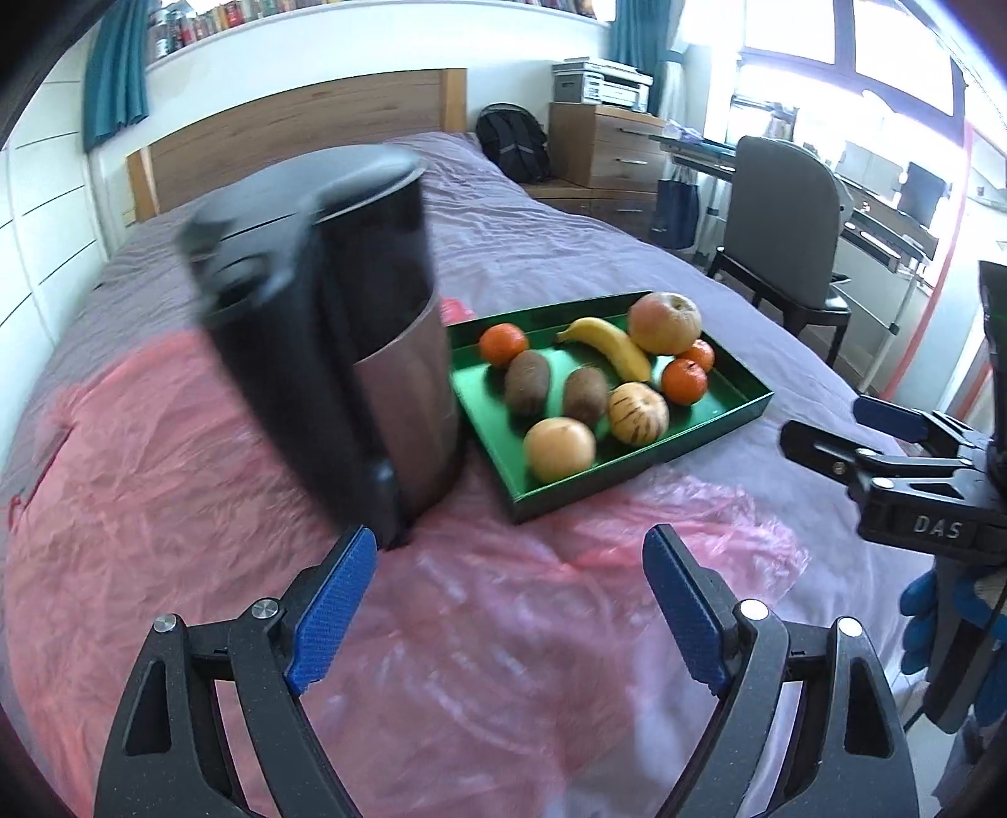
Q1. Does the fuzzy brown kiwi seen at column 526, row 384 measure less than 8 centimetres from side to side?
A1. Yes

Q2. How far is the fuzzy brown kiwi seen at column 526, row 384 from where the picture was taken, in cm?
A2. 32.6 centimetres

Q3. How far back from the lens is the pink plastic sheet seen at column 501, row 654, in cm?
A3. 18.9 centimetres

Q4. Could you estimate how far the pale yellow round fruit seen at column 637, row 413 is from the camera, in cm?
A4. 29.2 centimetres

